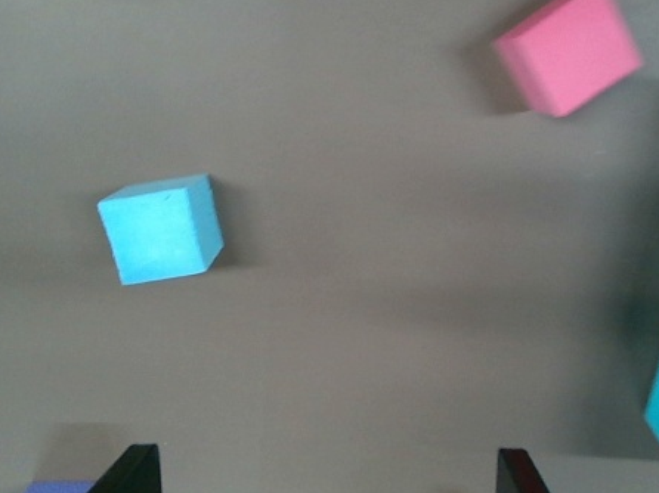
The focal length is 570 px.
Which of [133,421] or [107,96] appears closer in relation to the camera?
[107,96]

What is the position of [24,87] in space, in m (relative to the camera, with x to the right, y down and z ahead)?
(-0.220, -0.115, 0.429)

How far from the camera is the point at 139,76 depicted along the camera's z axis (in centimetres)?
42.3

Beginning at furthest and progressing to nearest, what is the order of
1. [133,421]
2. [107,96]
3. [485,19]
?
[133,421] > [107,96] > [485,19]

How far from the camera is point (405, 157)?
17.08 inches

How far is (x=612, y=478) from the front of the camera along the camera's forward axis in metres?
0.518

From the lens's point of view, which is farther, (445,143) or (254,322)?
(254,322)

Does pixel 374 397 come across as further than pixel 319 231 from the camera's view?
Yes

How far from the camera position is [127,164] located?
444mm

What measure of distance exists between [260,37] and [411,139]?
13.1 cm

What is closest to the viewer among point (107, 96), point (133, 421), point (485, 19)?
point (485, 19)

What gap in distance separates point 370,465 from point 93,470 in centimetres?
25.0

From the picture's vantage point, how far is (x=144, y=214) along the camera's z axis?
0.393m

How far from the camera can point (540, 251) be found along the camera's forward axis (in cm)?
45.3

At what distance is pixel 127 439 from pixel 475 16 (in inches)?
17.85

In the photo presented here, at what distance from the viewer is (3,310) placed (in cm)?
48.3

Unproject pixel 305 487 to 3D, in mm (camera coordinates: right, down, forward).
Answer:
(-22, 224, 529)

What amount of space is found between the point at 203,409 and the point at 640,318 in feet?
1.267

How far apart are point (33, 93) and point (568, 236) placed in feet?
1.378

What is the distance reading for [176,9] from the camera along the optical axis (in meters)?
0.408

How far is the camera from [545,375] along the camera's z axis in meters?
0.487

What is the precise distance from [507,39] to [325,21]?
0.417 ft

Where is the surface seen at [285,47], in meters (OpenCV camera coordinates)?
(-0.031, -0.142, 0.413)
